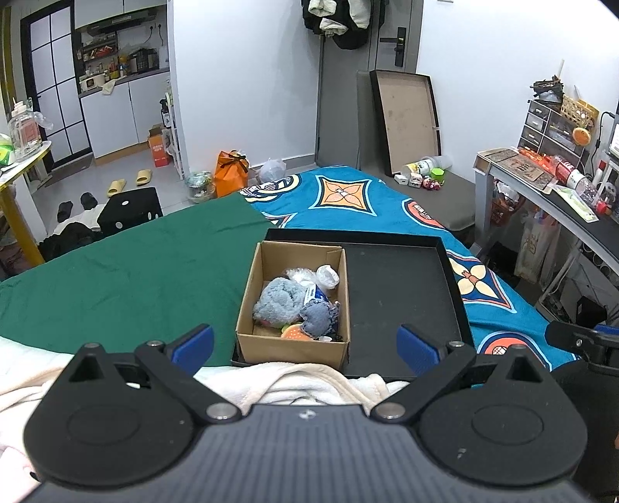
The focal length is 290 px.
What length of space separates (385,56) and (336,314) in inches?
54.09

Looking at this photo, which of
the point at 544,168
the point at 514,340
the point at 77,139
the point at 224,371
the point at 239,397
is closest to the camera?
the point at 239,397

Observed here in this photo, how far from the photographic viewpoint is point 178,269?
0.622 m

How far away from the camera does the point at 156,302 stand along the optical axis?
550mm

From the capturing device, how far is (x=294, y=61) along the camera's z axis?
1.516 m

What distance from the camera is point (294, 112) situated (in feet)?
5.797

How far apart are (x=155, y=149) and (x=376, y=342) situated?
2.245 meters

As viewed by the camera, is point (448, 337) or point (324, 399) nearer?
point (324, 399)

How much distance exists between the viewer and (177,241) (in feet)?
2.272

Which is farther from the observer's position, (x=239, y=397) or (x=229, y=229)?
(x=229, y=229)

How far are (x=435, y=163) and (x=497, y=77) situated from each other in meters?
0.469

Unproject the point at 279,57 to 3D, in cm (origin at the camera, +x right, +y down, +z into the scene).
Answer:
(-16.2, -122.5, 145.2)

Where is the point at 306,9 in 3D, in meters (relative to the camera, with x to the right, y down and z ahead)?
(0.006, -1.293, 1.086)

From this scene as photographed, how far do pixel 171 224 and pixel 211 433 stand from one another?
2.585 feet

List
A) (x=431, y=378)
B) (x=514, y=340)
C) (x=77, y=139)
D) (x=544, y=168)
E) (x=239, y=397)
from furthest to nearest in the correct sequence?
1. (x=77, y=139)
2. (x=544, y=168)
3. (x=514, y=340)
4. (x=239, y=397)
5. (x=431, y=378)

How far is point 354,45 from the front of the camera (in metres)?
1.240

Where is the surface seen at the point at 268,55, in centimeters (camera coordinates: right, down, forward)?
(-22.2, -121.8, 141.5)

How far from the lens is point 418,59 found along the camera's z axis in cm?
101.7

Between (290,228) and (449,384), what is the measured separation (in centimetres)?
62.1

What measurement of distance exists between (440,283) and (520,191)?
0.299 m

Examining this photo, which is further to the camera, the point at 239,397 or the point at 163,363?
the point at 239,397

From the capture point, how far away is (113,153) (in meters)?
2.236

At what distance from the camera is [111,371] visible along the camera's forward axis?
2.62 inches
